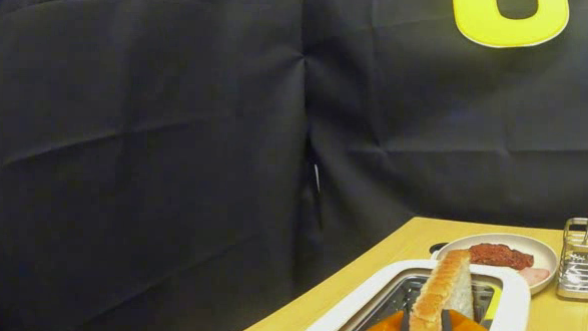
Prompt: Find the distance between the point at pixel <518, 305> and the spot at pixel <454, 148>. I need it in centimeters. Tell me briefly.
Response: Straight line: 61.8 cm.

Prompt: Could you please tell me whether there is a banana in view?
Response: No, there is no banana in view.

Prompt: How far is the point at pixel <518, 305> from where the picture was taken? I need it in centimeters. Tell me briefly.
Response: Around 14.2 cm.

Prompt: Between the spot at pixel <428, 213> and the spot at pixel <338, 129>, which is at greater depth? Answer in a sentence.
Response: The spot at pixel <338, 129> is further away.

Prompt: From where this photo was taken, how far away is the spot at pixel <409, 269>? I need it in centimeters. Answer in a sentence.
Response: Its depth is about 23.3 cm.

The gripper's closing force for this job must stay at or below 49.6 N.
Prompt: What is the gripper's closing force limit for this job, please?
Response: 49.6 N

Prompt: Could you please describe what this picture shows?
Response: Orange gripper fingers are next to a slice of bread at a white-rimmed object on a light wooden-looking table, with a plate of sliced meat nearby and a creased black cloth behind.

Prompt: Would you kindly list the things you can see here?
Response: I can see a slice of bread, orange gripper fingers, a white-rimmed object with a dark interior, a plate of sliced meat, a metal rack-like item, a wooden-looking table, a black cloth and part of a yellow object.

